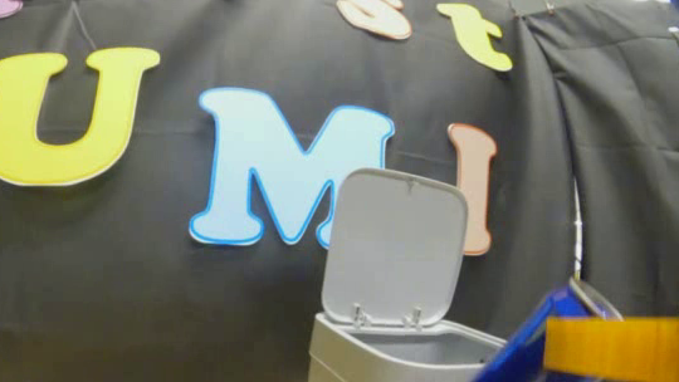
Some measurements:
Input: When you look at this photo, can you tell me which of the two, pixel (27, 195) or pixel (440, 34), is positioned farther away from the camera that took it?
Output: pixel (440, 34)
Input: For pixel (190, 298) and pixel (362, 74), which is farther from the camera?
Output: pixel (362, 74)
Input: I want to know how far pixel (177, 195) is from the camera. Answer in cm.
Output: 68.3
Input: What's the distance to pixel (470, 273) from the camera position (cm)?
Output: 94.4
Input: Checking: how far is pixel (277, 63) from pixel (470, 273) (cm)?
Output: 68.7
